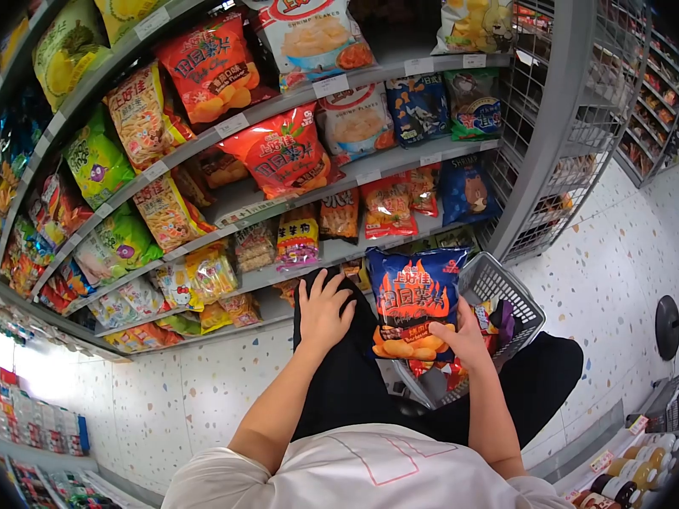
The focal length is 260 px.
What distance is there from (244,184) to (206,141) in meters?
0.245

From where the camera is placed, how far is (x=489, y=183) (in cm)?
63.7

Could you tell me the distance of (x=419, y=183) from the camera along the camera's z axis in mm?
677

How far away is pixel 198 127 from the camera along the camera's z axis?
343mm

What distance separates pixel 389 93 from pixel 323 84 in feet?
0.615

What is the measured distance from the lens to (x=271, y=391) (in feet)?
1.243

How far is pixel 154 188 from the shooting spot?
1.436 feet

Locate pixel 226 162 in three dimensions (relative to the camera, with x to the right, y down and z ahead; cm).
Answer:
(-26.9, -21.9, 55.6)

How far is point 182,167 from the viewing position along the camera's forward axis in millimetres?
513

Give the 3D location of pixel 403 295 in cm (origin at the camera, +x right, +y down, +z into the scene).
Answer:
(10.2, 6.6, 40.8)

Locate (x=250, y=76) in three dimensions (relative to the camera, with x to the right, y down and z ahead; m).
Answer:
(-0.125, -0.250, 0.289)

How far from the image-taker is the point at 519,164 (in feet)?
1.644

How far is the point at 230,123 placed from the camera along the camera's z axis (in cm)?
35.1

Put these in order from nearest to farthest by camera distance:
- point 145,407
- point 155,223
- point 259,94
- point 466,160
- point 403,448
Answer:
point 403,448
point 259,94
point 155,223
point 466,160
point 145,407

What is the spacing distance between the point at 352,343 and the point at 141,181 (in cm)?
51.9

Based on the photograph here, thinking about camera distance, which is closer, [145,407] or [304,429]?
[304,429]

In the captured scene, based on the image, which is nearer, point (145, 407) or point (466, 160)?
point (466, 160)

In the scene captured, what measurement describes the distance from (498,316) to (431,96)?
70.1cm

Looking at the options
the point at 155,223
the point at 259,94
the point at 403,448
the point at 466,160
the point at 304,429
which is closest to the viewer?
the point at 403,448

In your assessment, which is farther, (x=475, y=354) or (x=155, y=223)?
(x=155, y=223)

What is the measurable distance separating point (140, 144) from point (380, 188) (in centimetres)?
57.2

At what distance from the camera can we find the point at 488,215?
0.672 meters

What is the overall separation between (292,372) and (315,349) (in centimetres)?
5.9
